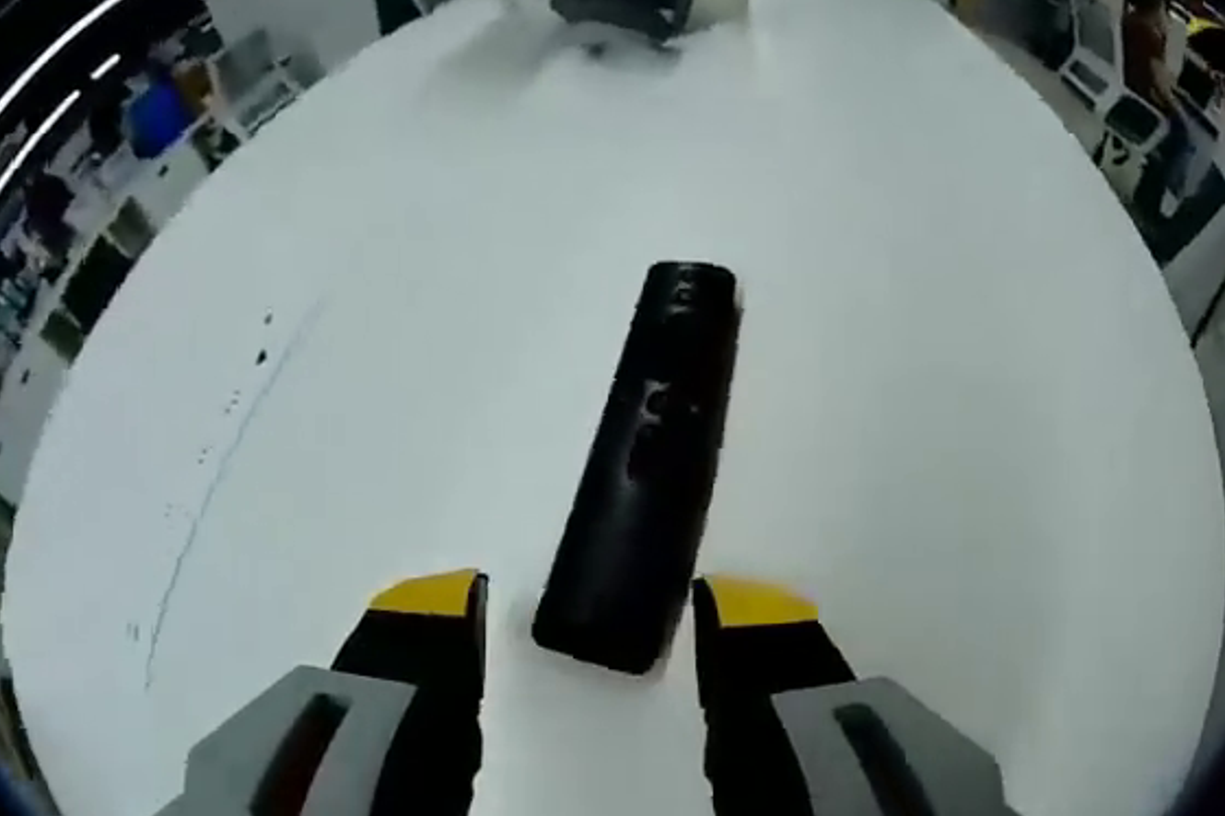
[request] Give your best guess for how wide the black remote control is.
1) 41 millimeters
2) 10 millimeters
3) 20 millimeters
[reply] 1
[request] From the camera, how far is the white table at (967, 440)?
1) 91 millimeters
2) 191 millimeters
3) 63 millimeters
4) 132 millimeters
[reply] 4
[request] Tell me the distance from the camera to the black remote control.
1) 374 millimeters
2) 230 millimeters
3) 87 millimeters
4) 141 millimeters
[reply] 4
